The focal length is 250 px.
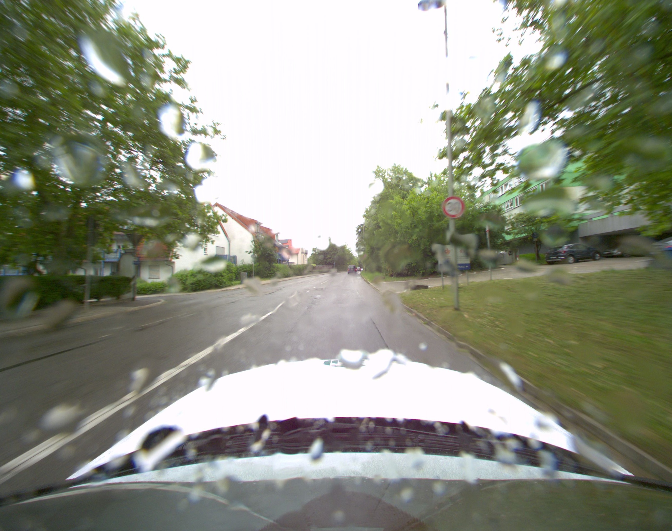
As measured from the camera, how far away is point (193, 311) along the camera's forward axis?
9.15m

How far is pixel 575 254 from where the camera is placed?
67.2 ft

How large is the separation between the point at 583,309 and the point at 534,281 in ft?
20.0

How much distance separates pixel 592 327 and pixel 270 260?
3293 centimetres

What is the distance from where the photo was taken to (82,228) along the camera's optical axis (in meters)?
10.5

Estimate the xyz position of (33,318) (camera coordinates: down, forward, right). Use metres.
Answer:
(1.76, 8.27, -10.11)

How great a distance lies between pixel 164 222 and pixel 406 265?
17.1 metres

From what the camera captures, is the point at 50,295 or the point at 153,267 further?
the point at 153,267

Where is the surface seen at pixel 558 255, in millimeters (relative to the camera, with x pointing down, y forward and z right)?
(-730, 20946, 18129)

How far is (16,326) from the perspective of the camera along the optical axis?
716cm

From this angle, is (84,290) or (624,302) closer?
(624,302)

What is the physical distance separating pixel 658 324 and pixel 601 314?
914 mm

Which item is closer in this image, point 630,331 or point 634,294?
point 630,331

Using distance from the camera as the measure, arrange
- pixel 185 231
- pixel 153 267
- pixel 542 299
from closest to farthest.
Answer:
pixel 542 299, pixel 185 231, pixel 153 267

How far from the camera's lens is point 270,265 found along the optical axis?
114ft

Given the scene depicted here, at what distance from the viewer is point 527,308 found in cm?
646

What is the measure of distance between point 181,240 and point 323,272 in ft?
172

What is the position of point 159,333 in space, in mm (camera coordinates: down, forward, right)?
(1596, 5880, -4235)

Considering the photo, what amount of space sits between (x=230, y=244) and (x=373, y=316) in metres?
34.9

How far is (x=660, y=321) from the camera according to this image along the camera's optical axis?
4437mm

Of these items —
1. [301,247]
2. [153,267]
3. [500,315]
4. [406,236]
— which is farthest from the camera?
[301,247]

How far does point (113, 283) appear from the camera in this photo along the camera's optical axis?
38.9ft

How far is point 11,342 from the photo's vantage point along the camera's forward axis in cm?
573
